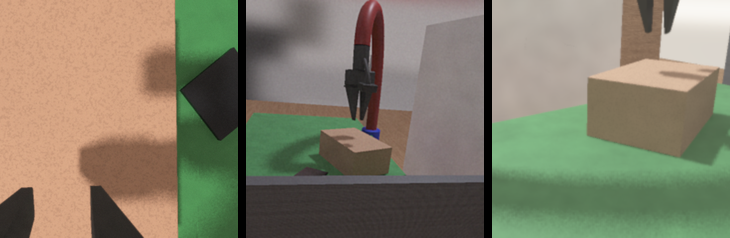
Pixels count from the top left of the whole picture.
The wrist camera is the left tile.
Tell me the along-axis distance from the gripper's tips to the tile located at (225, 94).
14.8 cm
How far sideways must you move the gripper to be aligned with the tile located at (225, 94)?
16.5 cm right
